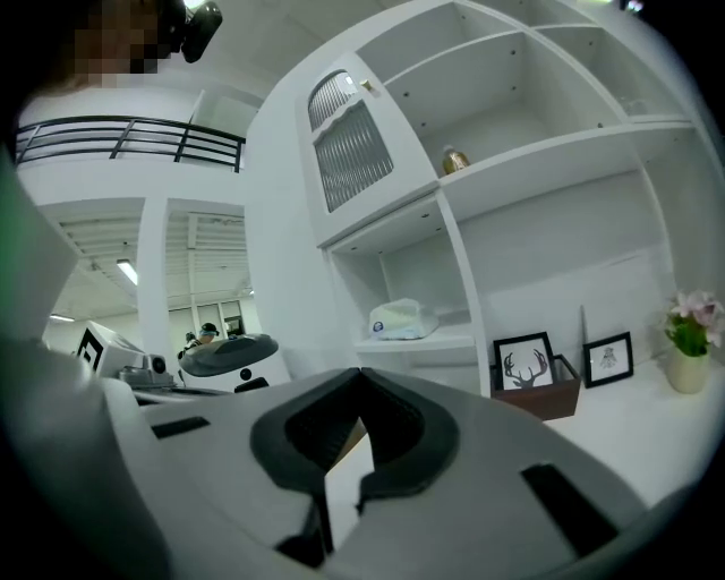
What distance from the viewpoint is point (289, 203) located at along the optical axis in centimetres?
93.0

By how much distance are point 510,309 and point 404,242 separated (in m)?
0.349

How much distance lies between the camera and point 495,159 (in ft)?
0.598

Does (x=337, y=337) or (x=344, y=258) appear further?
(x=337, y=337)

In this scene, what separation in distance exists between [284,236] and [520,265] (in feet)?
3.697

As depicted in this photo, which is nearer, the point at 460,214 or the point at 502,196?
the point at 502,196

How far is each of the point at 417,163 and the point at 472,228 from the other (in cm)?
27.4

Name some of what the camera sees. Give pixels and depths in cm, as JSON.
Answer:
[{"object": "pack", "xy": [403, 321], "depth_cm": 33.5}]

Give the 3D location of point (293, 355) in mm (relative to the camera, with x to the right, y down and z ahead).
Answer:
(-470, 454, 1065)

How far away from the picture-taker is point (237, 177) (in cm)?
145.9

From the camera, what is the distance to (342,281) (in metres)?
0.409

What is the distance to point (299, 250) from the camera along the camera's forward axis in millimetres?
897

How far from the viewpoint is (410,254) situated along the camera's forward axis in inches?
20.46

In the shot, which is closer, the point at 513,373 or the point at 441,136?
the point at 513,373

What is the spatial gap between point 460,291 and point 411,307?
0.209 m

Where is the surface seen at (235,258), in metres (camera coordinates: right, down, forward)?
(-2.537, -0.575, 2.894)

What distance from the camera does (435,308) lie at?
490 mm

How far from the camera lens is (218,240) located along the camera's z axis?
2.135m
